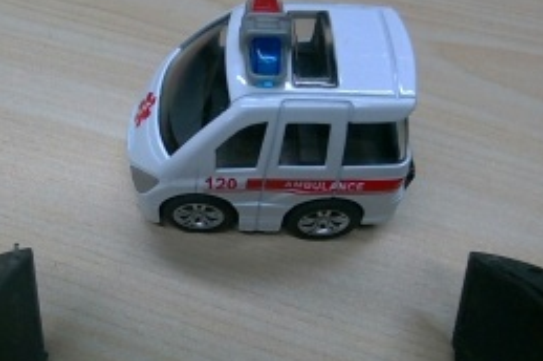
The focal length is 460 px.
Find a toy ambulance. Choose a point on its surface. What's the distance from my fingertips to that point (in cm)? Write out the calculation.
Where the fingertips would meet: at (240, 265), depth ≈ 11.2 cm
Toy ambulance: at (269, 129), depth ≈ 8.5 cm
Ahead = object depth − fingertip depth = 8.5 − 11.2 = -2.7 cm
Right of the fingertips ≈ 0.3 cm
Down from the fingertips ≈ -2.7 cm
Total distance = √(ahead² + right² + down²) = √((-2.7)² + 0.3² + (-2.7)²) = 3.8 cm
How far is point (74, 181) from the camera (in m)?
0.119
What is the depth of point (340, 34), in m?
0.088
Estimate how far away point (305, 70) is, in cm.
8.6
